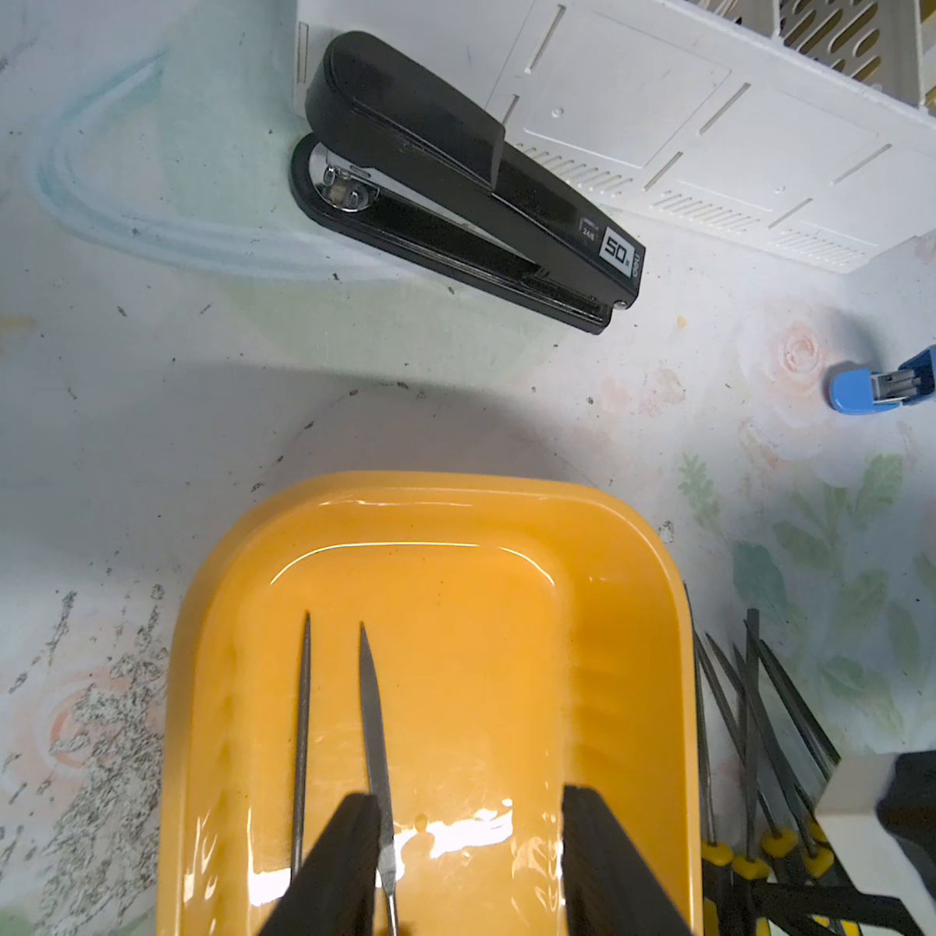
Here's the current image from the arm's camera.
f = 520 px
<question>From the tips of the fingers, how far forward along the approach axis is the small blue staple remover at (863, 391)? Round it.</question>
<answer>24 centimeters</answer>
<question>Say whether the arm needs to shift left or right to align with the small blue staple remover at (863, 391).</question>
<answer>Right</answer>
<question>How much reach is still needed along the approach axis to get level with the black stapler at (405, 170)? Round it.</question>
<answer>15 centimeters</answer>
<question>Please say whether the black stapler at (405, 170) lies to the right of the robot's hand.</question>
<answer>Nope</answer>
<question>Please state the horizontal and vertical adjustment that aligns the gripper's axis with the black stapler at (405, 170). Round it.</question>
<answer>Left 2 centimeters; up 10 centimeters</answer>
